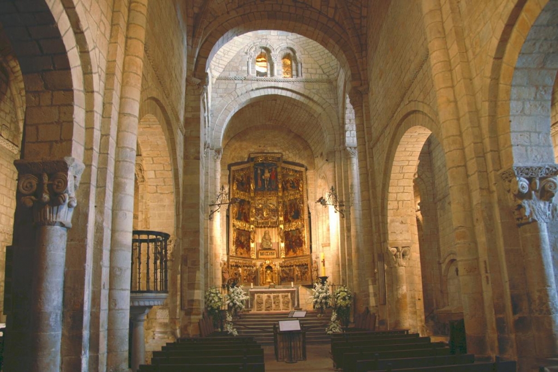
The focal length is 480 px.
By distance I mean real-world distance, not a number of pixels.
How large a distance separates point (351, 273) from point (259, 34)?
12101mm

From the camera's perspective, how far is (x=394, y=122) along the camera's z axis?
12.4m

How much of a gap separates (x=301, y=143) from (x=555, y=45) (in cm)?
2057

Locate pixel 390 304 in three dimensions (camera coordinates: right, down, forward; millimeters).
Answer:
(3058, 3260, 13062)

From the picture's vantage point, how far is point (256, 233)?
26641 mm

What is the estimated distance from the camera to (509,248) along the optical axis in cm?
741

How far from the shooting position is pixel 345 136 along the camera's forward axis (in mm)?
21250

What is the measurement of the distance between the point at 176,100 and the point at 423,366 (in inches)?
359

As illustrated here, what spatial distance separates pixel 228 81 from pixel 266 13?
271 inches

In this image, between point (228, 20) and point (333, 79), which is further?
point (333, 79)

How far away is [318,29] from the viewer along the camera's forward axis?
53.1 feet

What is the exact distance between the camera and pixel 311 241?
82.8 ft

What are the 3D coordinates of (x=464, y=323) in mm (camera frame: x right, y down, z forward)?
(3377, 2506, 8688)

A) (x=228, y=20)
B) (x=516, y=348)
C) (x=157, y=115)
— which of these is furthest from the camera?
(x=228, y=20)

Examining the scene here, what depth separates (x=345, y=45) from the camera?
52.1ft

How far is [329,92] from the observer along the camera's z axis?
75.0ft

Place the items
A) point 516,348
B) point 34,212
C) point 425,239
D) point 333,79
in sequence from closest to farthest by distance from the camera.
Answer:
1. point 34,212
2. point 516,348
3. point 425,239
4. point 333,79

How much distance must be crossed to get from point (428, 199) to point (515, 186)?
39.7ft

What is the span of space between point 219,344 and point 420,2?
26.8ft

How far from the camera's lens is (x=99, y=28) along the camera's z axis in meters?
7.33

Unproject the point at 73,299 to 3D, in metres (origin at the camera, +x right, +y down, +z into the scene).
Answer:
(-2.71, 1.50, 6.27)

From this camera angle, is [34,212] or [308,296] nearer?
[34,212]

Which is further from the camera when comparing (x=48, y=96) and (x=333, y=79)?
(x=333, y=79)
